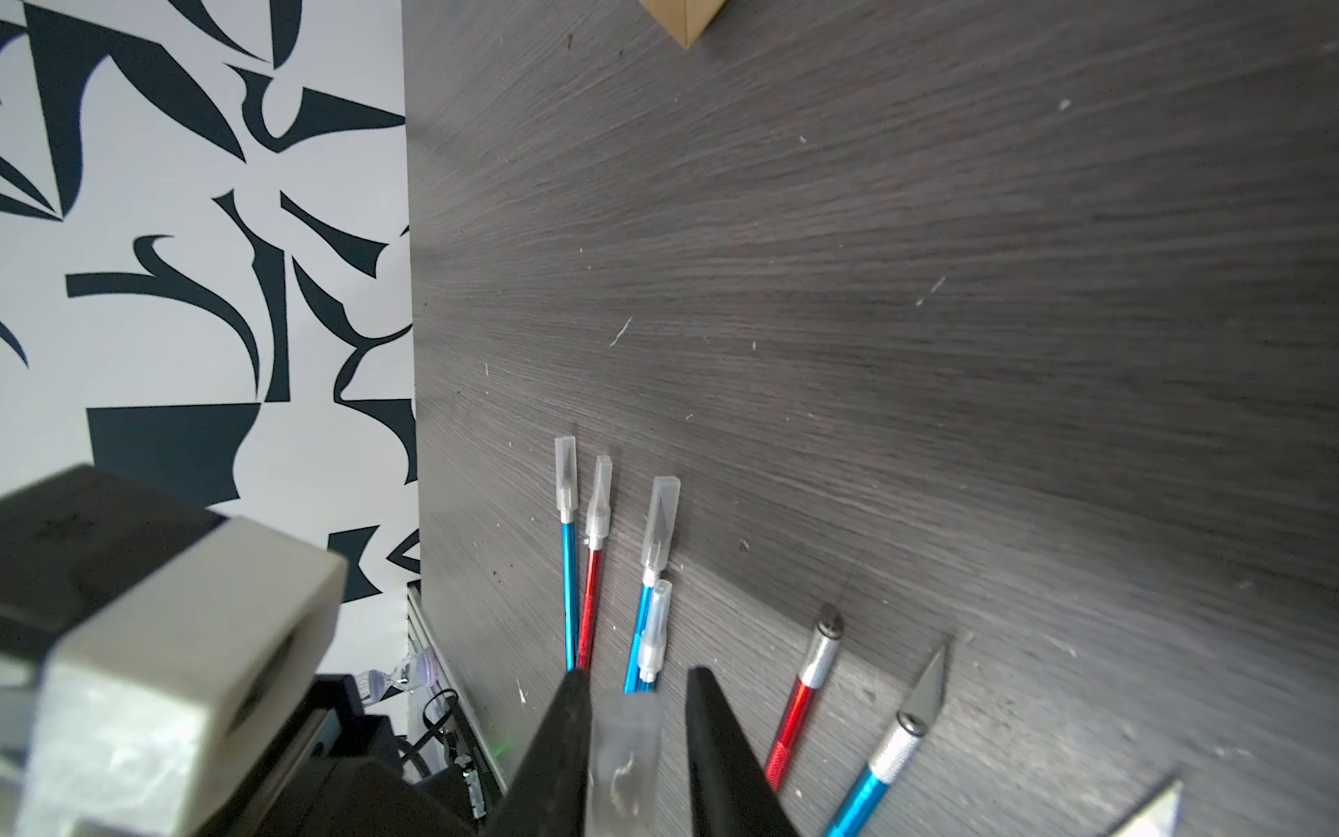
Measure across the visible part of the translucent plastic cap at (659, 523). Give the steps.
Real size: about 4.1 cm
Edges: (652, 569), (668, 476)
Size in the image = sqrt((668 - 652)^2 + (569 - 476)^2) = 94 px
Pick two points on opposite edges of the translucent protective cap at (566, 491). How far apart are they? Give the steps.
Real size: about 4.8 cm
Edges: (565, 436), (567, 522)
Size in the image = sqrt((567 - 565)^2 + (522 - 436)^2) = 86 px
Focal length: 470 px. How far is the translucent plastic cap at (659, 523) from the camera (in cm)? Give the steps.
Distance from the camera = focal length * real size / size in the image = 470 * 4.1 / 94 = 20.5 cm
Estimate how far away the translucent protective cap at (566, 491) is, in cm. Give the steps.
Distance from the camera = focal length * real size / size in the image = 470 * 4.8 / 86 = 26.2 cm
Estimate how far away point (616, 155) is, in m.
0.228
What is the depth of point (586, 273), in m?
0.258
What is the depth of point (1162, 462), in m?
0.094
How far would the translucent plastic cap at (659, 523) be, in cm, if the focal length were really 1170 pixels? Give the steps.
Distance from the camera = focal length * real size / size in the image = 1170 * 4.1 / 94 = 51.0 cm
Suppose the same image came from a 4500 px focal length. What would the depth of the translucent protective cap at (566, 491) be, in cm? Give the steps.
Distance from the camera = focal length * real size / size in the image = 4500 * 4.8 / 86 = 251.2 cm
